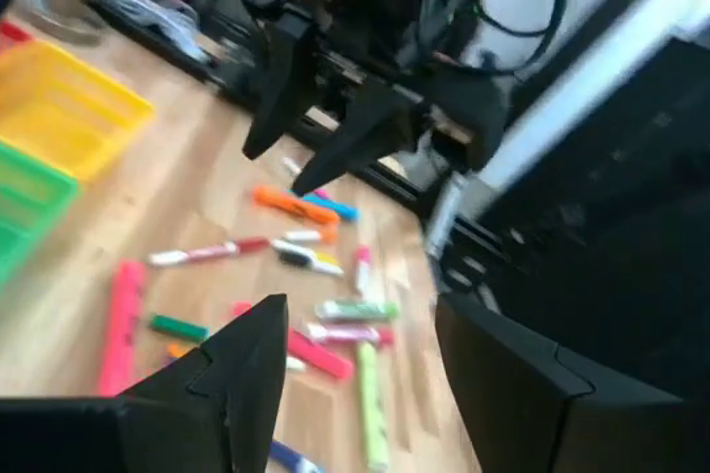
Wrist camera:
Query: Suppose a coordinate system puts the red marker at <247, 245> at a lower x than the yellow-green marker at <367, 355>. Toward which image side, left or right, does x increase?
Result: right
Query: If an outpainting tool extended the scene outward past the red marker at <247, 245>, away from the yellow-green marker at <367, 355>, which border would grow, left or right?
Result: left
